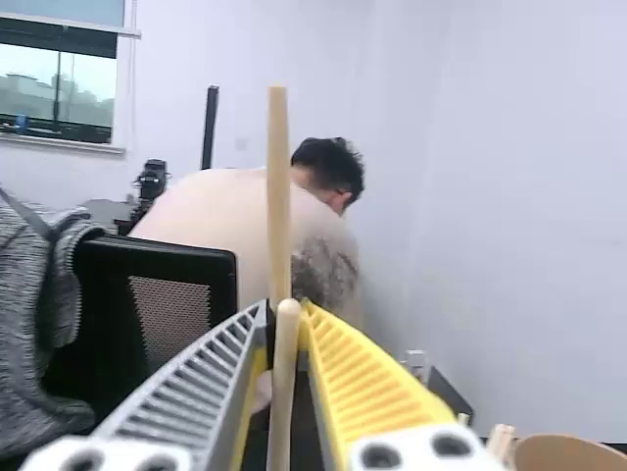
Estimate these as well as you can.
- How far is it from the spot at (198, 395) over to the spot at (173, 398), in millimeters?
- approx. 5 mm
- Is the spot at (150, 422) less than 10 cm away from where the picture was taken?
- yep
